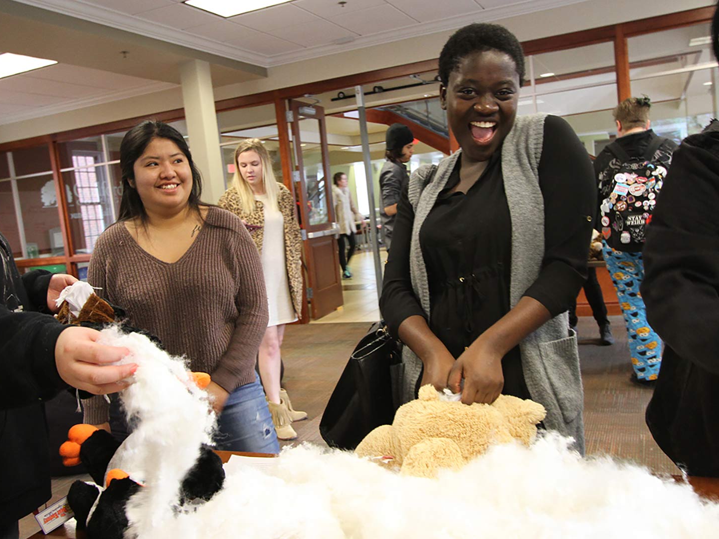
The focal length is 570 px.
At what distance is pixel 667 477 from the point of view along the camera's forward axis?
860mm

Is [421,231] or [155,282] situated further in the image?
[155,282]

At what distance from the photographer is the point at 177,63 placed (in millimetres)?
6066

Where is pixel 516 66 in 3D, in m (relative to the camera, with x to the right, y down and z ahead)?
(0.36, -0.47, 1.33)

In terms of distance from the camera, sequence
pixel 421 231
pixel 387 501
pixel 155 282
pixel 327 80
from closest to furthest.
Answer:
pixel 387 501, pixel 421 231, pixel 155 282, pixel 327 80

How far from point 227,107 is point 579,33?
4.16 metres

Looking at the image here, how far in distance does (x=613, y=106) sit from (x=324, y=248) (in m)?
3.61

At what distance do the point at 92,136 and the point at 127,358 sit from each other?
8695 millimetres

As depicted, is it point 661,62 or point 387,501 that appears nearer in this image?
point 387,501

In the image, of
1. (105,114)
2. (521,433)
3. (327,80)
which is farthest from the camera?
(105,114)

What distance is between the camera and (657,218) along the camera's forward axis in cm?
99

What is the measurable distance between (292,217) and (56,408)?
181 cm

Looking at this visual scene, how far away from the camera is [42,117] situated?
28.1 feet

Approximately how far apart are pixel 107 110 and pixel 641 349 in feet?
24.3

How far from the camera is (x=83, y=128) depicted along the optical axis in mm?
8301

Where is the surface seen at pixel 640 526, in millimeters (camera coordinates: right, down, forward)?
(344, 315, 704)

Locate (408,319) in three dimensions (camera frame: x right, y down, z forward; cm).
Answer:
(11, 11, 131)

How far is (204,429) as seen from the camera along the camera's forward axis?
0.86 meters

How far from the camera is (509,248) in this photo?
49.4 inches

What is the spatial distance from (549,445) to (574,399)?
0.38 meters

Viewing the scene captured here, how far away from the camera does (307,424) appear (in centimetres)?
362

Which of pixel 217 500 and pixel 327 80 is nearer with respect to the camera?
pixel 217 500

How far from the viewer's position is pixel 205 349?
5.60 ft
